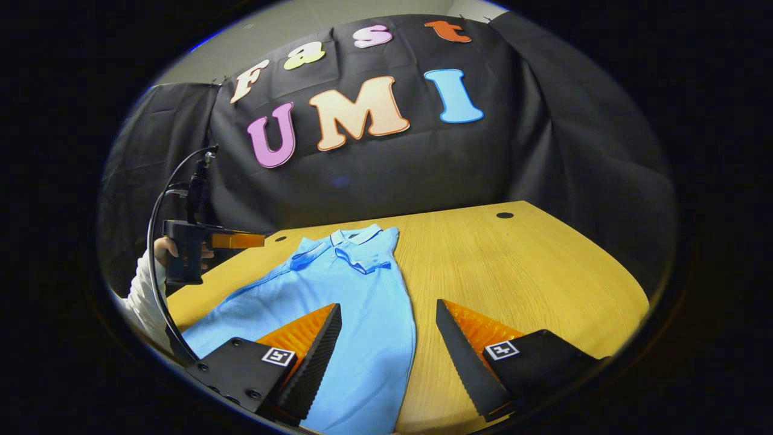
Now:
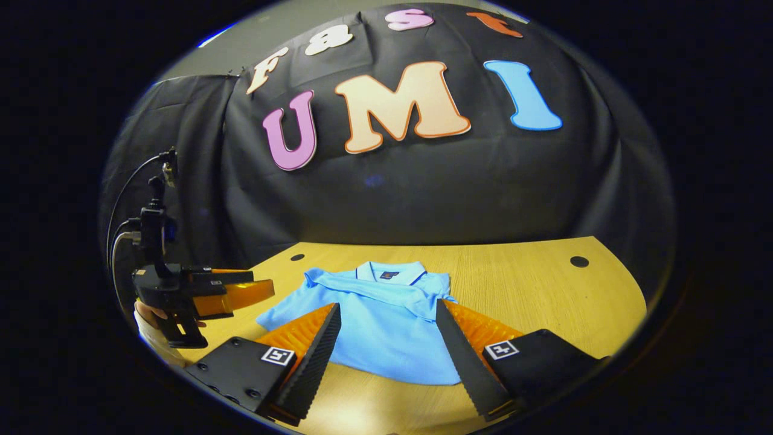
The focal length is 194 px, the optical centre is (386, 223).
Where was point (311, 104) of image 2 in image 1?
[291, 113]
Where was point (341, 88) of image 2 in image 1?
[314, 100]
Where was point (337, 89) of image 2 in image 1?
[310, 101]
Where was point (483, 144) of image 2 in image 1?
[420, 136]
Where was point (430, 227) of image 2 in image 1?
[384, 203]
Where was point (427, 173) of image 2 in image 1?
[378, 162]
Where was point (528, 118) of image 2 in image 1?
[453, 114]
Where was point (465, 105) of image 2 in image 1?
[407, 109]
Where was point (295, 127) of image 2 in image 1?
[277, 132]
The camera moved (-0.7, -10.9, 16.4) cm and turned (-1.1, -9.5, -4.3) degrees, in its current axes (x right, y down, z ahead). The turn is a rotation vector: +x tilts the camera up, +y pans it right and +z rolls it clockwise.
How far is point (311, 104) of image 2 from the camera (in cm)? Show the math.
Match in image 1: (291, 113)
Lens distortion: too large to triangulate
Depth ≈ 50.3 cm
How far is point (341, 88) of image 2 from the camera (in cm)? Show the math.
Match in image 1: (314, 100)
Lens distortion: too large to triangulate
Depth ≈ 46.7 cm
